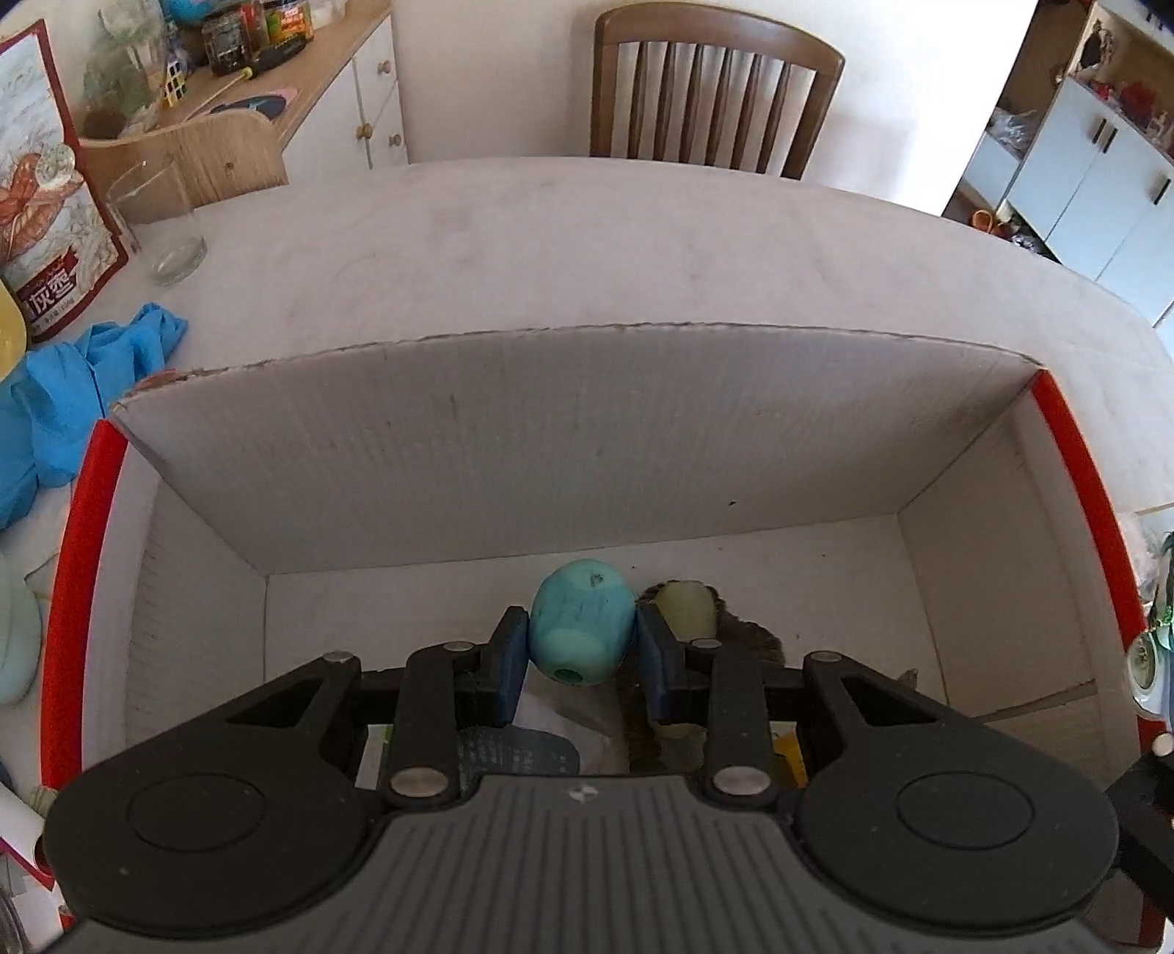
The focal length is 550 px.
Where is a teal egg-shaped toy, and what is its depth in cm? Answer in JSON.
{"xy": [580, 630], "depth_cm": 13.3}
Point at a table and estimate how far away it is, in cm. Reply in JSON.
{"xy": [587, 249], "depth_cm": 29.0}
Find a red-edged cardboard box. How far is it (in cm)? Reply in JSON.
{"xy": [513, 439], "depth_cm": 14.0}
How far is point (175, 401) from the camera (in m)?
0.10
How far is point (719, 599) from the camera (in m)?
0.18
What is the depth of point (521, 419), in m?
0.13
